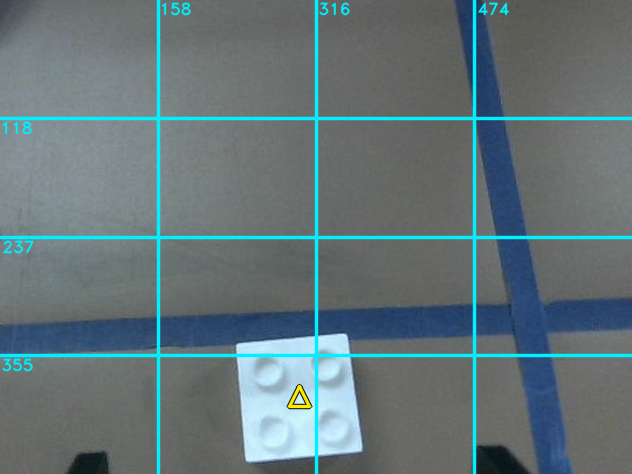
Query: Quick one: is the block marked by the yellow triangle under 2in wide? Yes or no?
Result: Yes.
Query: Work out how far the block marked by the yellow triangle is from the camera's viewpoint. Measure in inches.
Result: 6in.
